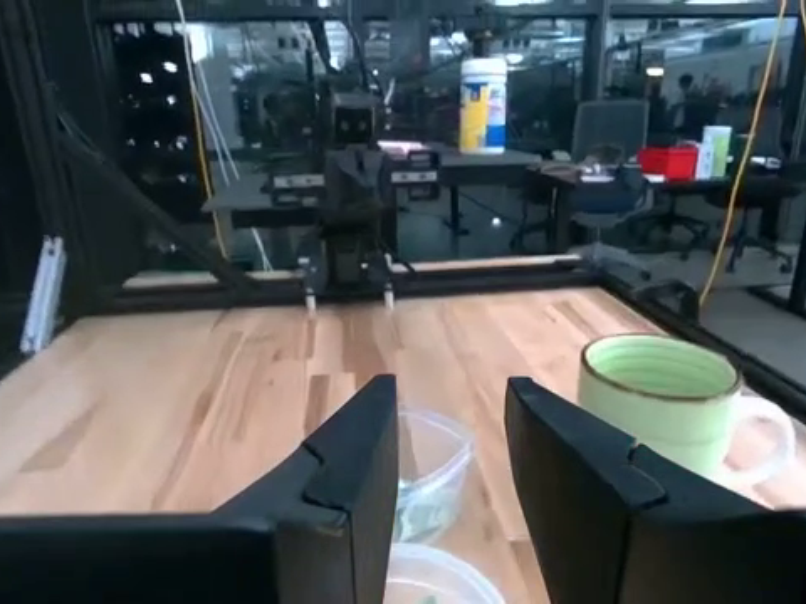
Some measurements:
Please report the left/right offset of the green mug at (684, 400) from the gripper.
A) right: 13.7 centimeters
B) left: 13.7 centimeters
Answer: A)
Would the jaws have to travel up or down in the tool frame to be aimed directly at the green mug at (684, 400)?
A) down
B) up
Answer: A)
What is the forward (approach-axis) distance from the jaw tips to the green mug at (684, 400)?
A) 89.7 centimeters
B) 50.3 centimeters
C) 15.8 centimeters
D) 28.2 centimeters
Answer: C)
